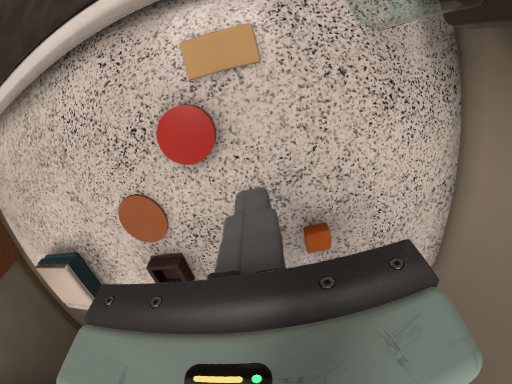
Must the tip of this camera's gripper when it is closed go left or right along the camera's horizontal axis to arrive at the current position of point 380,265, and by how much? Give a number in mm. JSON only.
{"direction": "right", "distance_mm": 35}

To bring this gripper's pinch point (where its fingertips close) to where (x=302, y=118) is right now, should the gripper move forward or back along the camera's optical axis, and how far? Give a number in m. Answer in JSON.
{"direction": "forward", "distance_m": 0.061}

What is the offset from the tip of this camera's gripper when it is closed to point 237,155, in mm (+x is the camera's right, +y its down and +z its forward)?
(-18, -43, 78)

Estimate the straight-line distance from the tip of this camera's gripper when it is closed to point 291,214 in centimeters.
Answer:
11.8

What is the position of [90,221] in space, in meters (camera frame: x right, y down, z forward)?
(-0.237, 0.042, 0.270)

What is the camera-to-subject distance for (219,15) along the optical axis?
0.17 meters

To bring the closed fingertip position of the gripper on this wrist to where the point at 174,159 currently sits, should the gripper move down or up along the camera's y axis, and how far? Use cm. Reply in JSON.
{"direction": "up", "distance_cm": 3.9}

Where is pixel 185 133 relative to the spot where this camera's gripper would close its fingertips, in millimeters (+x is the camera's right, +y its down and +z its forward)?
(-66, -62, 55)

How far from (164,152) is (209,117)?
5.8 centimetres

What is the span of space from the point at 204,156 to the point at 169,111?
0.185ft

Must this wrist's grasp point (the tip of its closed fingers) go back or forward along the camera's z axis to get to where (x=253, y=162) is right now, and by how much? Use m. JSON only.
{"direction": "forward", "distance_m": 0.082}

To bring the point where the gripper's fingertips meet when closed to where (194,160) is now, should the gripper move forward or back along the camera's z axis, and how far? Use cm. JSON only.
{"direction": "forward", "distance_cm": 6.9}

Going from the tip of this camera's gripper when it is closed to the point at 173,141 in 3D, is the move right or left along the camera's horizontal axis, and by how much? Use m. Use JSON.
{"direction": "left", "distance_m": 0.079}

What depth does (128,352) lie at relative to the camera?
1.71 inches

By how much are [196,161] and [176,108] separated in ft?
0.18

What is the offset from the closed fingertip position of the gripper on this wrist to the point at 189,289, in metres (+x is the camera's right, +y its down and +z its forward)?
(-0.019, 0.023, -0.089)

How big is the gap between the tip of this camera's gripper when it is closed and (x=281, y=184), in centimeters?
9.8

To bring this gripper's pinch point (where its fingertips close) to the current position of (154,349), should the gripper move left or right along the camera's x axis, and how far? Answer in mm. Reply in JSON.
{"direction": "left", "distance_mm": 24}

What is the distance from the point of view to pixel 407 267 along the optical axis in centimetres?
5.1

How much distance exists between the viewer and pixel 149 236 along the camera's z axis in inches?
10.75
